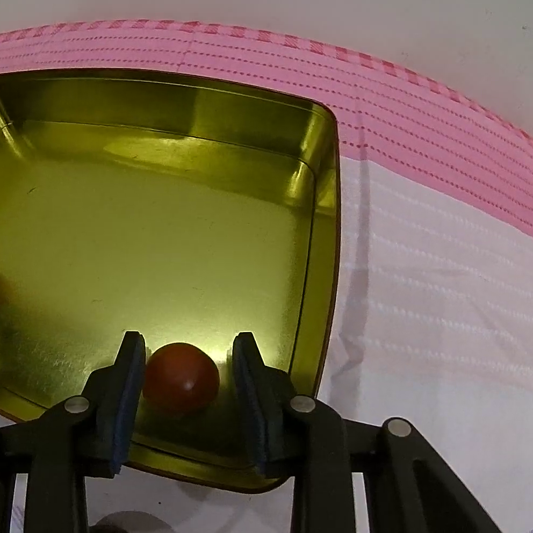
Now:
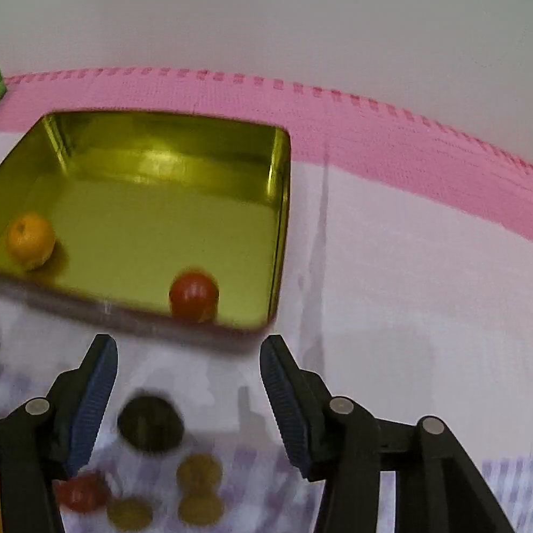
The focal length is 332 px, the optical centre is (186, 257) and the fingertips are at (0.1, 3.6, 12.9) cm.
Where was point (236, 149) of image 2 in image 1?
[249, 129]
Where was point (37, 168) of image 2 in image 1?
out of view
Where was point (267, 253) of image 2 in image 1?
[290, 276]
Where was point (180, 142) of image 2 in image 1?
[168, 116]
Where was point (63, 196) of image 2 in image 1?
[8, 189]
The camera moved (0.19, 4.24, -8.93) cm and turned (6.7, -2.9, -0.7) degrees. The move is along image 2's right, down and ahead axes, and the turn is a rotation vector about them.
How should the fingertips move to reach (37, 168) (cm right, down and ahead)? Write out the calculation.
Match in image 1: out of view, so can't triangulate
Depth ≈ 30.2 cm
Right of the camera ≈ -15.0 cm
Down from the camera ≈ -8.9 cm
Offset = (right, down, depth) − fingertips = (-15.0, -8.9, 30.2) − (0.1, 3.6, 12.9) = (-15.1, -12.5, 17.3) cm
Would closing now pinch that exact spot? no
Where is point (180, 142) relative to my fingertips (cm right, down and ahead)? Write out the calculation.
Match in image 1: (168, 116)
Lens distortion: small
Corrected for the turn = (168, 116) rotated by (-6.7, 2.9, 0.7) degrees = (187, 160)
Disparity in y = 160 − 142 = 18 px
Pixels from centre = 160 − 257 = -97 px
Depth = (focal length × move down − pixels from centre × move ahead) / disparity = (332 × 4.24 − (-97) × (-8.93)) / 18 = (1407.68 − 866.21) / 18 = 541.47 / 18 = 30.1 cm
Right of the camera ≈ -0.5 cm
Down from the camera ≈ -10.9 cm
Offset = (right, down, depth) − fingertips = (-0.5, -10.9, 30.1) − (0.1, 3.6, 12.9) = (-0.6, -14.5, 17.2) cm
Would closing now pinch that exact spot? no
